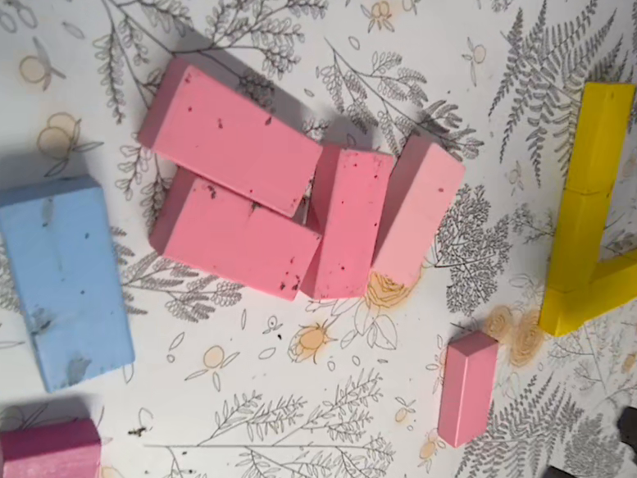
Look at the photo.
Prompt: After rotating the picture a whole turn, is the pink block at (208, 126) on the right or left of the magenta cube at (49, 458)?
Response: Right

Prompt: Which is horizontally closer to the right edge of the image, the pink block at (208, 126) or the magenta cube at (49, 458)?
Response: The pink block

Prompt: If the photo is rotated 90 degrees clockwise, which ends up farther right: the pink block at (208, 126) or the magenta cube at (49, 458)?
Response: The pink block

